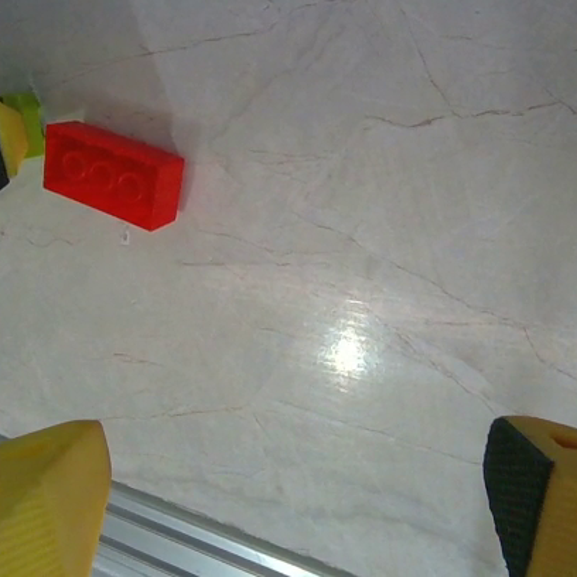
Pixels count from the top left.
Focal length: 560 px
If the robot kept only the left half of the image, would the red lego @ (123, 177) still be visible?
Yes
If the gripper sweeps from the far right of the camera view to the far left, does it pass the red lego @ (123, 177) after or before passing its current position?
After
